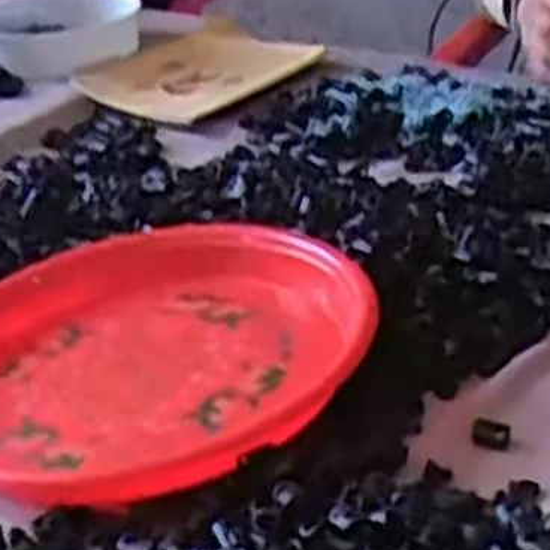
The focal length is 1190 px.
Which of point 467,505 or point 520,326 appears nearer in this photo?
point 467,505

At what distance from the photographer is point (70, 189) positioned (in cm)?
88.7

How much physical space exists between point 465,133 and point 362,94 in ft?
0.353

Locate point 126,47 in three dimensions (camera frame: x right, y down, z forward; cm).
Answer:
(-14.4, -22.3, 120.0)

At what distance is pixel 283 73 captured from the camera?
3.657 feet

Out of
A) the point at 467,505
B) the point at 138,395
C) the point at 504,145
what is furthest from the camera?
the point at 504,145

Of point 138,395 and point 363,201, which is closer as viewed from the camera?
point 138,395

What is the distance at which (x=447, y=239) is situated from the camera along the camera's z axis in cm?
75.6

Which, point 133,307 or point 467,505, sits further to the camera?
point 133,307

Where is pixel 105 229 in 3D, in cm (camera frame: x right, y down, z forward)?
(-11.8, -3.1, 84.5)

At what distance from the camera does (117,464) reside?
59.2cm

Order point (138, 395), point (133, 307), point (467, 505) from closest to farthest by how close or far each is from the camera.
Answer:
point (467, 505) < point (138, 395) < point (133, 307)

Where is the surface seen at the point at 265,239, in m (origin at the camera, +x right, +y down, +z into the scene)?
(-0.006, -0.021, 0.725)

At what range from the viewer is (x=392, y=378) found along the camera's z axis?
2.105 ft

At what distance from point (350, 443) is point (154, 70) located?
0.635m

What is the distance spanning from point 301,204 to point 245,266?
6.6 centimetres

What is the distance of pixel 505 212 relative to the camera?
2.717 ft

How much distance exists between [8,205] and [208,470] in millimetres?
351

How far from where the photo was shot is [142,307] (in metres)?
0.717

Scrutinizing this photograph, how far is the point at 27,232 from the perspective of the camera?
2.728 ft

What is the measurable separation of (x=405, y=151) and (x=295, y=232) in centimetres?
25.3

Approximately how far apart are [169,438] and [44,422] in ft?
0.248

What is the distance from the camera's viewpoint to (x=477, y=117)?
3.162ft
